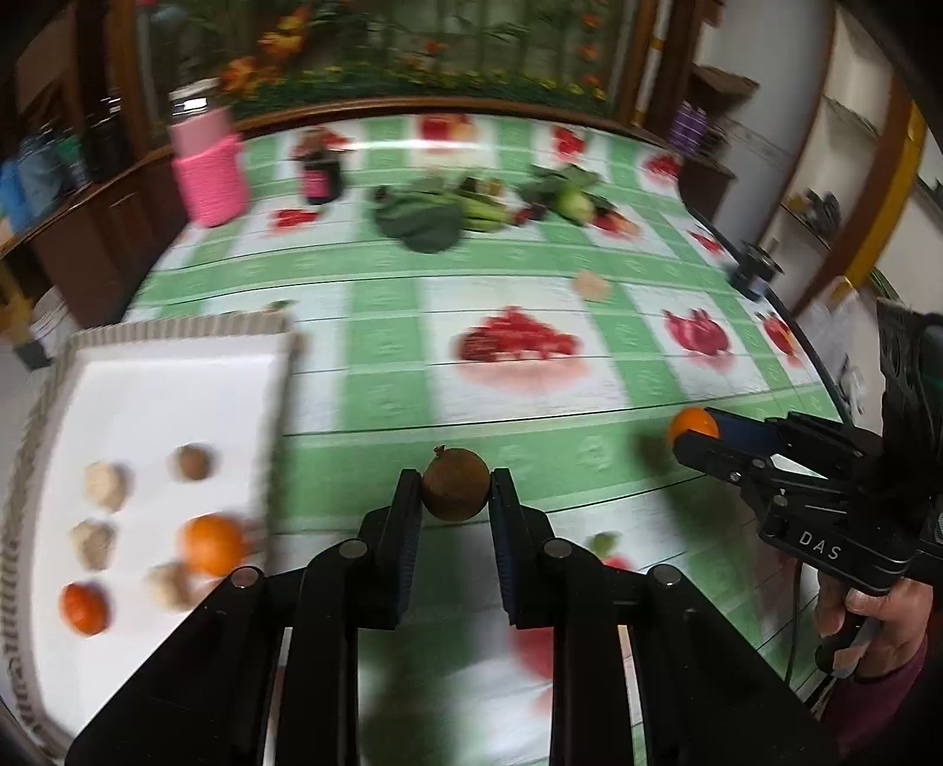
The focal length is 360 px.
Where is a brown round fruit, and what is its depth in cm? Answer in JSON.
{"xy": [455, 484], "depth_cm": 11.0}
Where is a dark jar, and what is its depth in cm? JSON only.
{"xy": [320, 172], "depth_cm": 33.7}
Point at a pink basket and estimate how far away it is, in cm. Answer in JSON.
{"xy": [214, 184], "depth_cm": 29.8}
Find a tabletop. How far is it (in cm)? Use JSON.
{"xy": [590, 472], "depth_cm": 20.2}
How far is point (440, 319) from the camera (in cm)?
26.5
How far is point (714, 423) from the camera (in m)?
0.159
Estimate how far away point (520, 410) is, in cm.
22.4
